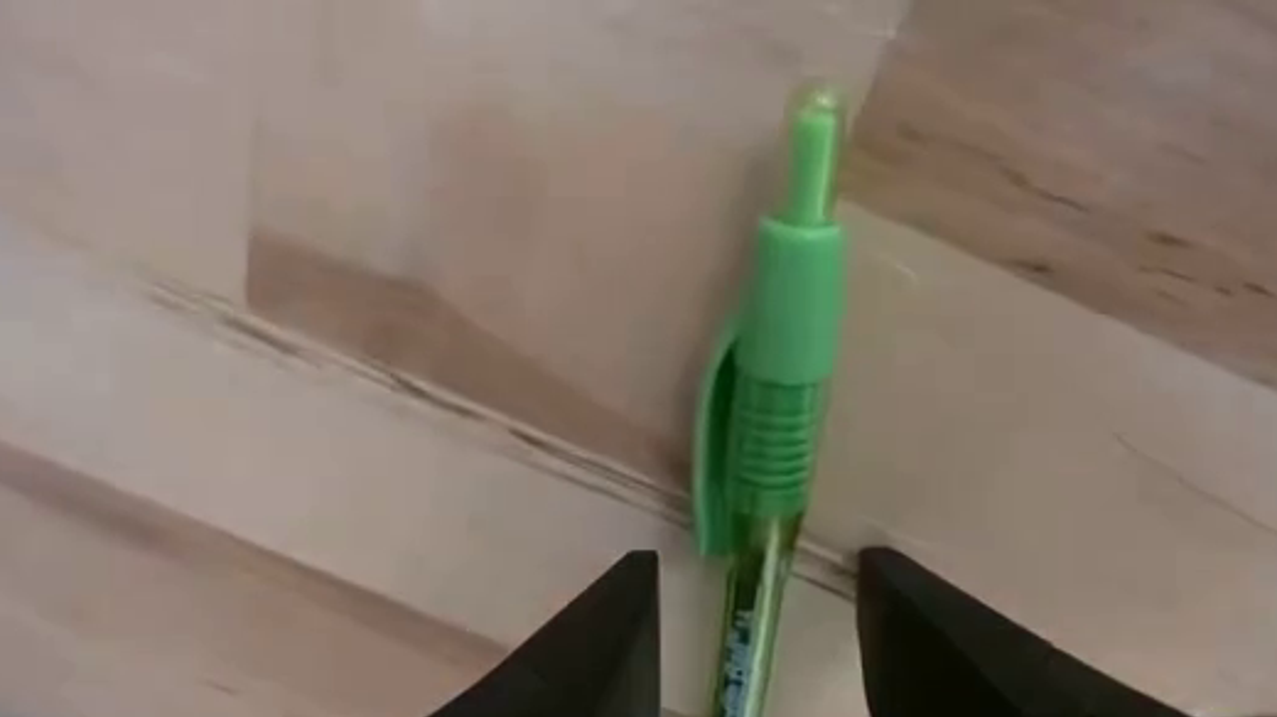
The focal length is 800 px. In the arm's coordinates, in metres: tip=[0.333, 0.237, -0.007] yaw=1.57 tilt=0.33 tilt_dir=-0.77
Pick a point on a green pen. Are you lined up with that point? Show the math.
Green pen: at (757, 514)
Spot straight below the gripper: (759, 579)
Error right in the image ~ -0.001 m
Error up in the image ~ 0.016 m
Image right, in the arm's axes = (cos(yaw), sin(yaw)) = (cos(1.57), sin(1.57)) = (0.001, 1.000)
Image up, in the arm's axes = (-sin(yaw), cos(yaw)) = (-1.000, 0.001)
Move = error right * image right + error up * image up = -0.001 * (0.001, 1.000) + 0.016 * (-1.000, 0.001) = (-0.016, -0.001) m
Target = tip + move = (0.333, 0.237) + (-0.016, -0.001) = (0.317, 0.236) m
Length of the move = sqrt((-0.016)**2 + (-0.001)**2) = 0.016 m
Lined up (within 0.02 m)? 0.016 < 0.02, so yes
